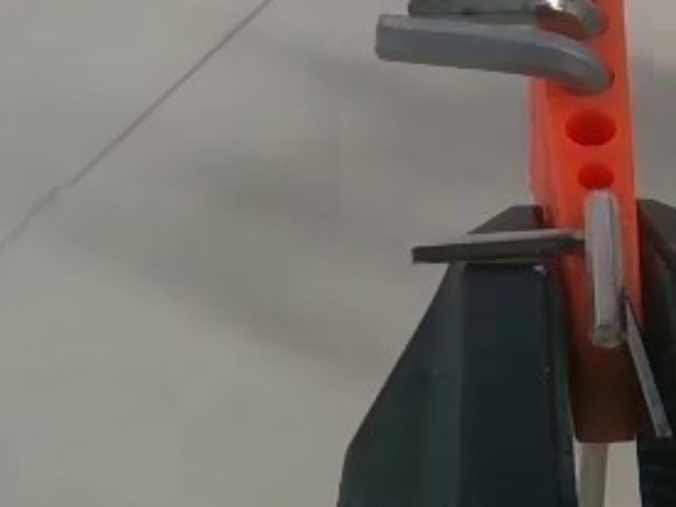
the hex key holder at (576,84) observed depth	9.0 cm
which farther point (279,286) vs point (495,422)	point (279,286)
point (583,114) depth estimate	9.0 cm
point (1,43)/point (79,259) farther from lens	point (1,43)
